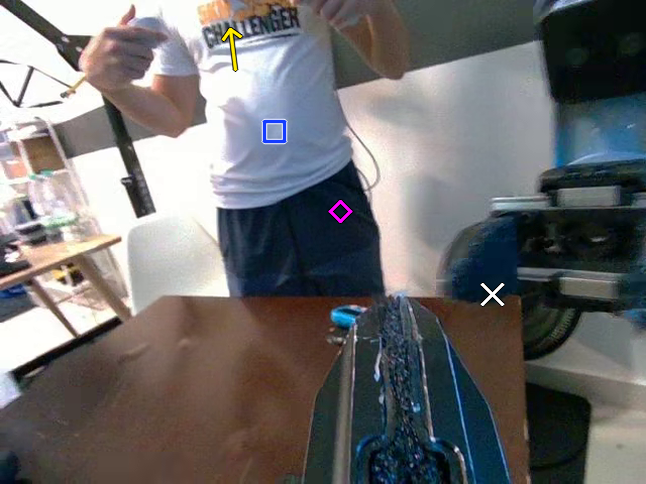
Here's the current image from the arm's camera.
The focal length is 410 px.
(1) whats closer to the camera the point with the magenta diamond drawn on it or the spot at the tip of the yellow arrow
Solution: the spot at the tip of the yellow arrow
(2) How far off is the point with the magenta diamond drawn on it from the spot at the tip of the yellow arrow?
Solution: about 40.5 centimetres
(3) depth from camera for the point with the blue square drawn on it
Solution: about 79.3 centimetres
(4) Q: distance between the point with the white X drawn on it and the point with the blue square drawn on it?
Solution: about 70.6 centimetres
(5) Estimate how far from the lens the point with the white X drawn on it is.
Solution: about 14.7 centimetres
